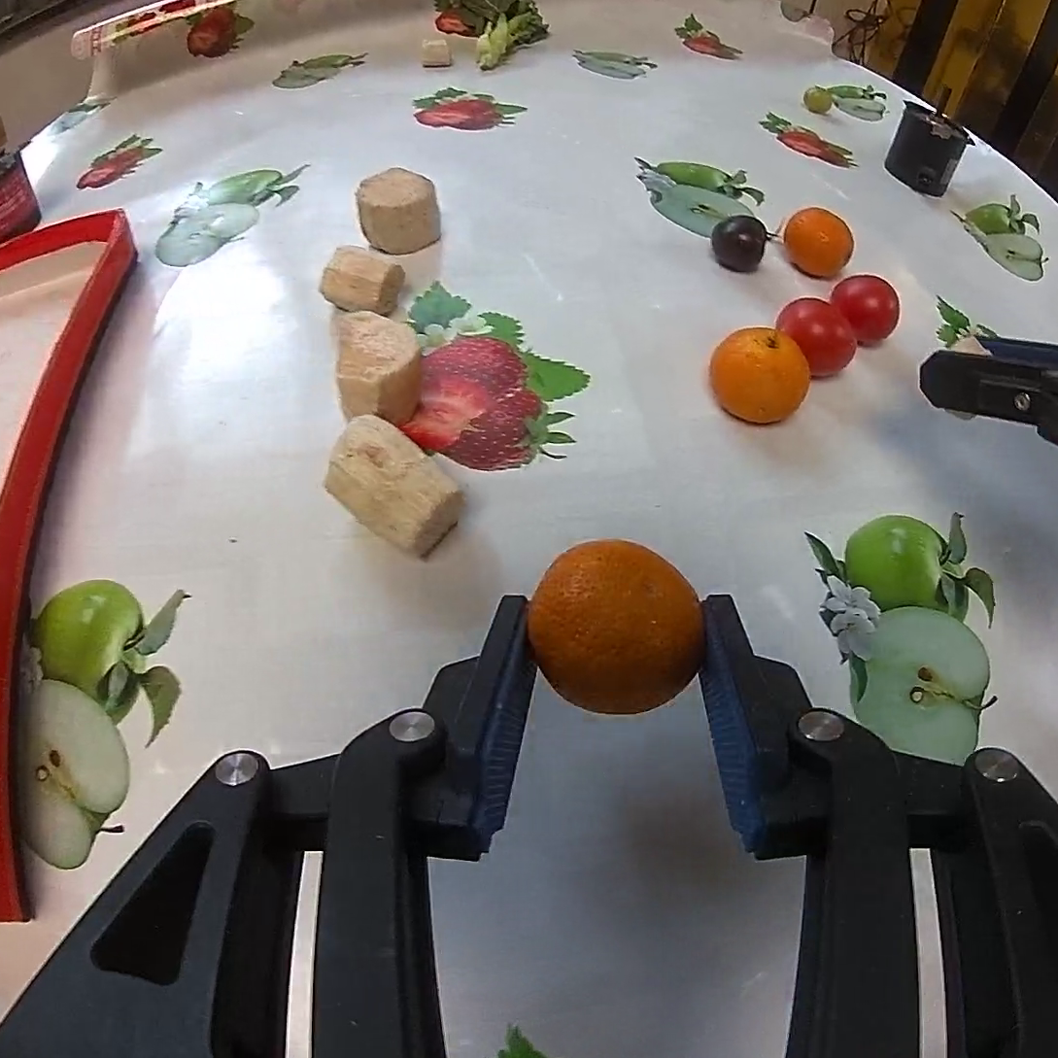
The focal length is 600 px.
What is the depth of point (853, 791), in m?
0.06
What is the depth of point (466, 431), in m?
0.19
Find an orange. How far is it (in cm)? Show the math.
Pixel: (614, 621)
Endpoints: (528, 626), (702, 626)
Apparent span = 702 - 528 = 174 px
Real span ~ 3.3 cm
Distance = focal length * real span / apparent span = 600 * 3.3 / 174 = 11.4 cm
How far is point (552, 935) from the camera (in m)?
0.11
